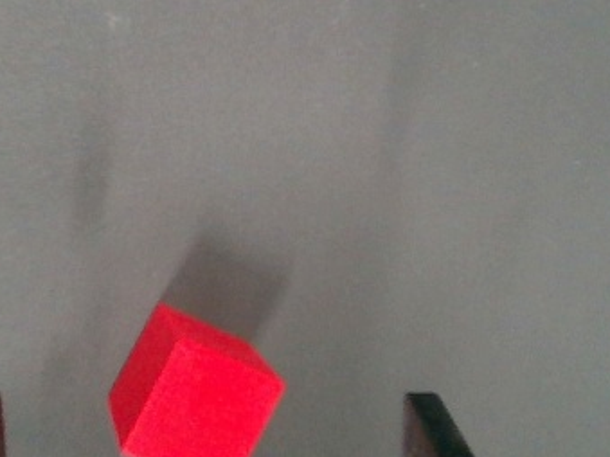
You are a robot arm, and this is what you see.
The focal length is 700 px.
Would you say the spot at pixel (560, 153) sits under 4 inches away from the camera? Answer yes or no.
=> no
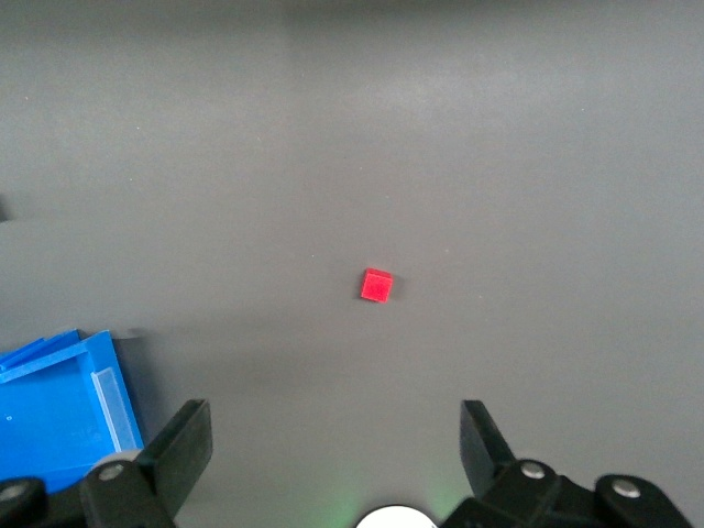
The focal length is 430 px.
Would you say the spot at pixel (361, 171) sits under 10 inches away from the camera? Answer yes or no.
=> no
